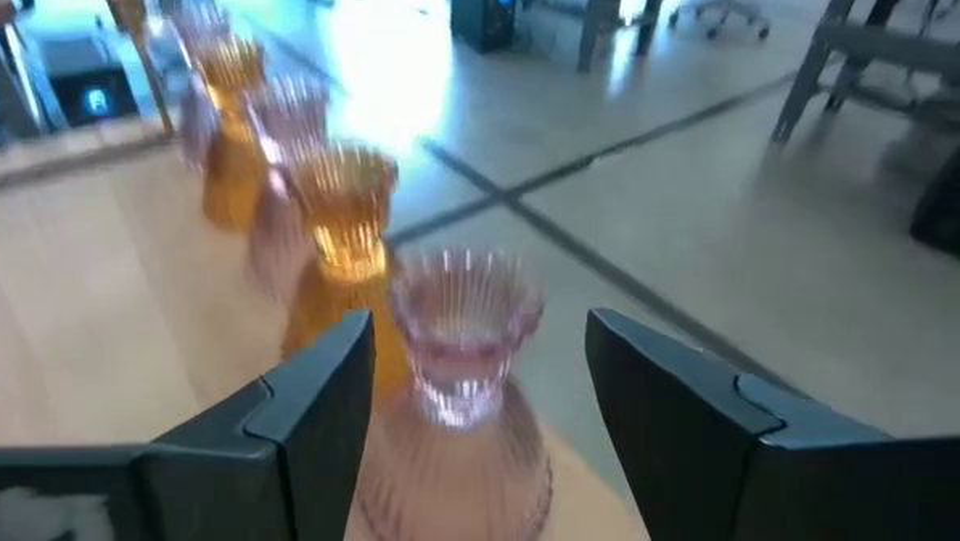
left/right distance from the fingertips to the end amber holder located at x=340, y=176
Roughly is fine.
=> Approximately 45 mm left.
How far forward along the tool axis does the end amber holder located at x=340, y=176 sit relative to the gripper's fingertips? Roughly is fine.
=> About 76 mm, forward only.
on the wrist cam picture how far up or down is the end amber holder located at x=340, y=176 from where the fingers aim
Roughly is fine.
=> That's 17 mm up, gripper frame.
